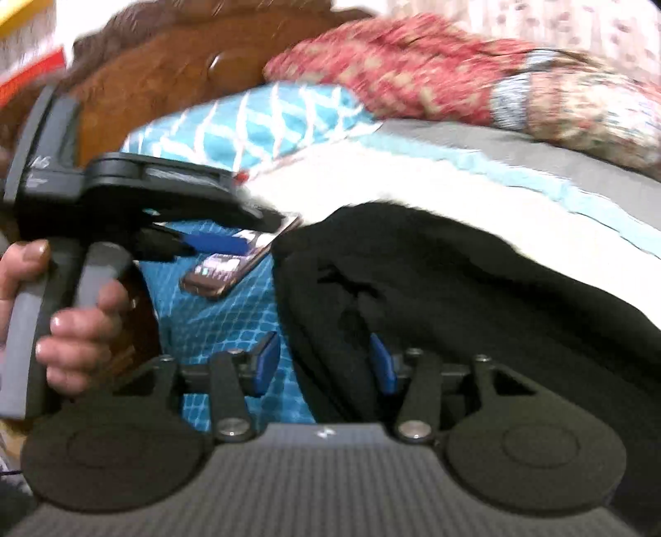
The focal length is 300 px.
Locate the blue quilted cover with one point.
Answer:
[222, 318]

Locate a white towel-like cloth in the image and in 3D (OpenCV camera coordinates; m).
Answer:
(372, 186), at (0.074, -0.119, 0.455)

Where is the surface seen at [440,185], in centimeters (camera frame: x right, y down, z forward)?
(16.9, -11.5, 41.7)

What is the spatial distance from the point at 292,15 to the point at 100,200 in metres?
1.228

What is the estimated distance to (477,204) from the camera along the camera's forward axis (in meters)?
0.354

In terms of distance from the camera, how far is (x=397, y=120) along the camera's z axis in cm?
77.0

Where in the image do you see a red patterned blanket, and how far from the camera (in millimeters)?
(413, 71), 743 millimeters

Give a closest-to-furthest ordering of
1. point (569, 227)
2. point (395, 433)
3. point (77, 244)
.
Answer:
point (395, 433), point (77, 244), point (569, 227)

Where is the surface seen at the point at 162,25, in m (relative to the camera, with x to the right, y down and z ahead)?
(-0.559, -0.835, 0.724)

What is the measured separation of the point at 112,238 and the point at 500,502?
0.662ft

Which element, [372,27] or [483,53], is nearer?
[483,53]

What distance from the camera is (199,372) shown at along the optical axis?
85mm

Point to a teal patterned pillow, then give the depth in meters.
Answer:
(256,123), 0.604 meters

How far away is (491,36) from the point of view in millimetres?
918

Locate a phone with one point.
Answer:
[236, 264]

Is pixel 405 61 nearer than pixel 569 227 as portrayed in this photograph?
No

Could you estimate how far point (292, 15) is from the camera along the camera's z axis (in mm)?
916

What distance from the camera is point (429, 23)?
0.870 meters

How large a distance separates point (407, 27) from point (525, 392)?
1245mm

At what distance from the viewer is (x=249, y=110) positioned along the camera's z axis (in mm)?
624

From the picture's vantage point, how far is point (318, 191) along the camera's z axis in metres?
0.478

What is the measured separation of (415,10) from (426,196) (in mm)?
1362
